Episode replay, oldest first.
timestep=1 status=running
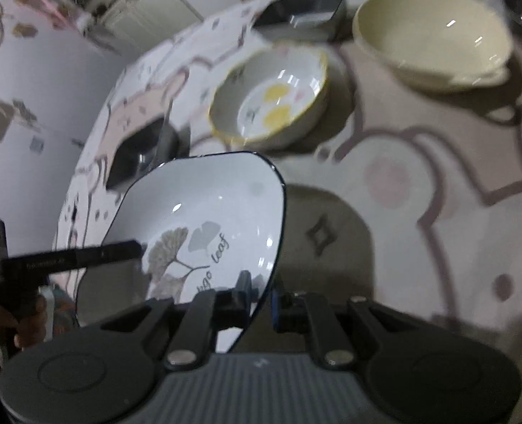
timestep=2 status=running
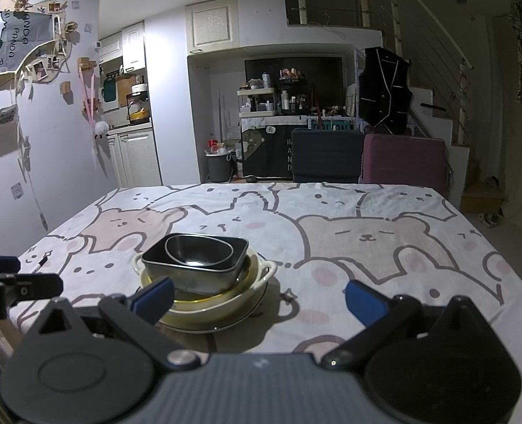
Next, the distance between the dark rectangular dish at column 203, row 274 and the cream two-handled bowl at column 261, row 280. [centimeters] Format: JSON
{"answer_cm": 7.5}
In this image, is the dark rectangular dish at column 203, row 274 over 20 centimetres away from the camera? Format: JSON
{"answer": true}
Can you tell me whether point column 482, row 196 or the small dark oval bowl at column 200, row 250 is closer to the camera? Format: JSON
{"answer": "small dark oval bowl at column 200, row 250"}
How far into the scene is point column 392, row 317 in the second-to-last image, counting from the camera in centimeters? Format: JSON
{"answer_cm": 7.1}
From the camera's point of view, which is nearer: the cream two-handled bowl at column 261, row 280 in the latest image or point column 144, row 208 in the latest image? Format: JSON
{"answer": "cream two-handled bowl at column 261, row 280 in the latest image"}
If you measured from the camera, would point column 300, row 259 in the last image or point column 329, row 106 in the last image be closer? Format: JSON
{"answer": "point column 300, row 259 in the last image"}
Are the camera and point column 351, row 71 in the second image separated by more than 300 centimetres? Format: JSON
{"answer": false}
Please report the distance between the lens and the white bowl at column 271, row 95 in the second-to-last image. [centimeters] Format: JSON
{"answer_cm": 33.0}
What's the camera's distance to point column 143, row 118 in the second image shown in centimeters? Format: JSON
{"answer_cm": 238.4}
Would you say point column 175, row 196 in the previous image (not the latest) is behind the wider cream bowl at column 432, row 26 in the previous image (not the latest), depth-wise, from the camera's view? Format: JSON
{"answer": false}
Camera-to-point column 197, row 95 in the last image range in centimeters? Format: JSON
{"answer_cm": 230.0}
